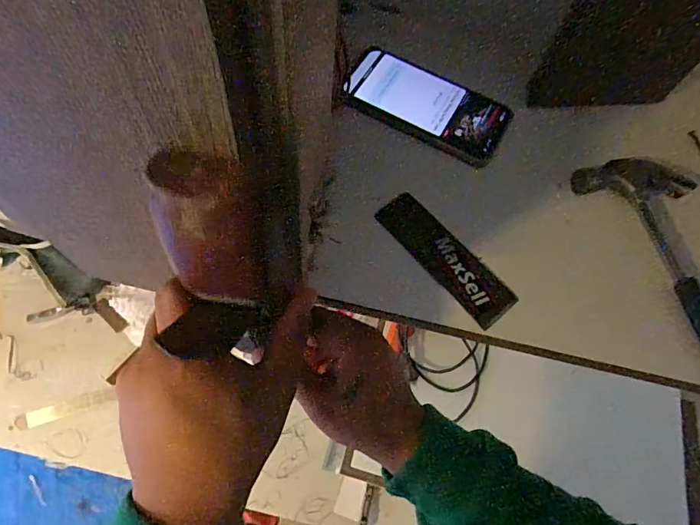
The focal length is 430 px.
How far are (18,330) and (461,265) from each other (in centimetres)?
93.8

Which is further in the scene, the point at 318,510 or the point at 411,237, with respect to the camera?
the point at 318,510

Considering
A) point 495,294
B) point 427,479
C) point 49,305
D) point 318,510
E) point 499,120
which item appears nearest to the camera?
point 427,479

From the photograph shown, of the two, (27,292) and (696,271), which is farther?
(27,292)

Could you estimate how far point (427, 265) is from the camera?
0.363 metres

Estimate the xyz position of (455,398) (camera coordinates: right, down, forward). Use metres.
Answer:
(0.218, 0.279, 0.887)

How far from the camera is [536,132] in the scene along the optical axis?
53.9 cm

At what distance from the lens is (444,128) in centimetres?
41.4

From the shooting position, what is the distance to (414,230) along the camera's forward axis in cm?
37.5

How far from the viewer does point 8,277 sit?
0.894 m

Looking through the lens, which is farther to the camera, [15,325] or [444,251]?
[15,325]

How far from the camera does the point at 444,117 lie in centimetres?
42.0

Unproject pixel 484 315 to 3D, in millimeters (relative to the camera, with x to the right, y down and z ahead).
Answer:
(110, 43, 352)

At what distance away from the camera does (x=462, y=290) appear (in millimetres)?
353

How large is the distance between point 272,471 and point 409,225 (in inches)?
25.36

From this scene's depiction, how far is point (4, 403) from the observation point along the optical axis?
2.786 ft

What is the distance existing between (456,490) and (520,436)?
563 mm

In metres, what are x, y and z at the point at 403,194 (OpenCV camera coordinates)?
(0.049, -0.062, 0.390)

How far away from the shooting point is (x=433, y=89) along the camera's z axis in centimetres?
43.6

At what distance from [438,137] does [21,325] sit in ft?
3.043

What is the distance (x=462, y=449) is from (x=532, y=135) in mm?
396

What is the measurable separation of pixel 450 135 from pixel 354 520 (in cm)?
69.7

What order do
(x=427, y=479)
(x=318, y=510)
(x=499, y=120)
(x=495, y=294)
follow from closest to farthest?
(x=427, y=479), (x=495, y=294), (x=499, y=120), (x=318, y=510)
